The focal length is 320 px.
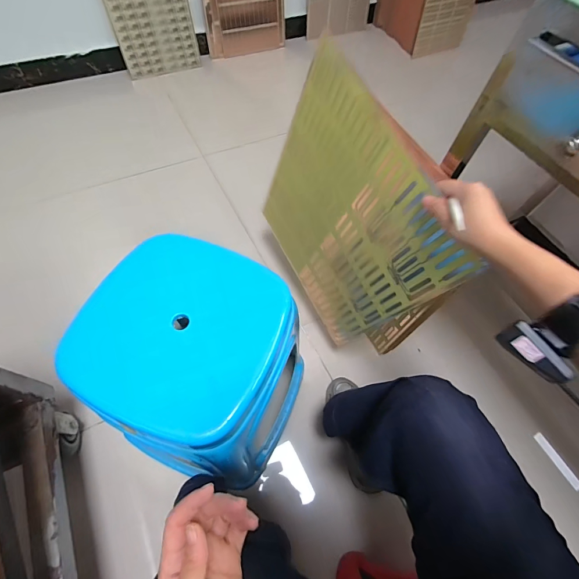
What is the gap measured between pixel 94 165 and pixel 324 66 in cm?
122.0

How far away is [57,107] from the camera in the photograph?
1.666 m

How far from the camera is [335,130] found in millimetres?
548

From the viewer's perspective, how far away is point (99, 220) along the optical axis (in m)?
1.176

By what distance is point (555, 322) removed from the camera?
0.335 m

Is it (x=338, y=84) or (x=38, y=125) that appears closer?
(x=338, y=84)

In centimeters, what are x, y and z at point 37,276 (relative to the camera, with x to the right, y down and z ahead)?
(-79.3, -4.1, 101.8)

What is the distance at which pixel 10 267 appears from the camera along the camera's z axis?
0.996 metres

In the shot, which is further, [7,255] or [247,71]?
[247,71]

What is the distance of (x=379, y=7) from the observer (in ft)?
5.788

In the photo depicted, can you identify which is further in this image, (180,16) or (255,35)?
(255,35)

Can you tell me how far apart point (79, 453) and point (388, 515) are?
713mm

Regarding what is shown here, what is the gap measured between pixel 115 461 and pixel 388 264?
75.8 centimetres

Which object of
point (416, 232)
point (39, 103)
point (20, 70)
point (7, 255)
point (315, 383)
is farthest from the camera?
point (39, 103)

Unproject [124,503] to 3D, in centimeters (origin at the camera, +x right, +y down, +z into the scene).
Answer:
(-37.3, 48.5, 73.2)

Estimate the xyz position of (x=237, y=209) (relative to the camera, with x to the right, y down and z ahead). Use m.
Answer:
(-0.183, -0.282, 1.140)

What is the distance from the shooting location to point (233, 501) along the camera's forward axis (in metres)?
0.268

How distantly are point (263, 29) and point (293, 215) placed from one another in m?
1.423

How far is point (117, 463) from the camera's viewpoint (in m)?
0.758

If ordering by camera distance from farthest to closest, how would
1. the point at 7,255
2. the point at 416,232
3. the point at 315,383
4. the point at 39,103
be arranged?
the point at 39,103
the point at 7,255
the point at 315,383
the point at 416,232

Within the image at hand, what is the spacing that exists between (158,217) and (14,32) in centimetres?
141.3

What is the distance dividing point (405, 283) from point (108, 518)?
795mm

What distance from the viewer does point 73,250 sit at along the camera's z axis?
1099 mm
